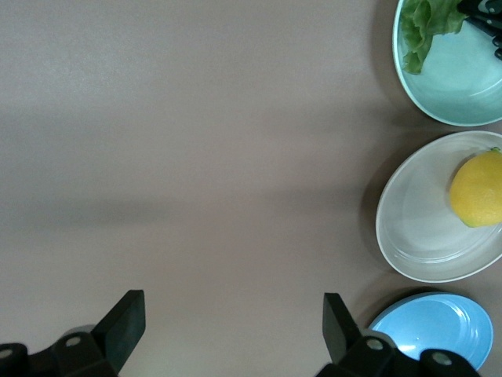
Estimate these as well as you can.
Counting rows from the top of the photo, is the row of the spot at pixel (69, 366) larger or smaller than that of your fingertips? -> The row number is larger for the spot at pixel (69, 366).
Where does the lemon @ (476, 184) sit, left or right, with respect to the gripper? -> Pretty sure it's right.
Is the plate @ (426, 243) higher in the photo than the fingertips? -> Yes.
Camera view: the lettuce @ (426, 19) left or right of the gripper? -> I'm going with right.
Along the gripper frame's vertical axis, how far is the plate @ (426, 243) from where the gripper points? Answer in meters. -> For the arm to point straight at the plate @ (426, 243), its up/down shift in gripper coordinates is 0.026 meters down.
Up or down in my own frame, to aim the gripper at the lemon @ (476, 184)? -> For pointing at the lemon @ (476, 184), the required vertical shift in the tool frame is up.
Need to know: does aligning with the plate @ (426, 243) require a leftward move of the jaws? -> no
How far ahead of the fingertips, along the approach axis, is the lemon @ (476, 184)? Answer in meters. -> About 0.166 meters.
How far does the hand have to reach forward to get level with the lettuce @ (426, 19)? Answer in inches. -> Around 6.0 inches to go.
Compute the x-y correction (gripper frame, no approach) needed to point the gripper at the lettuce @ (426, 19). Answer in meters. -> Shift 0.181 meters to the right and 0.220 meters up.
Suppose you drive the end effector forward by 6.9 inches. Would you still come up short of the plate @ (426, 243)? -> yes
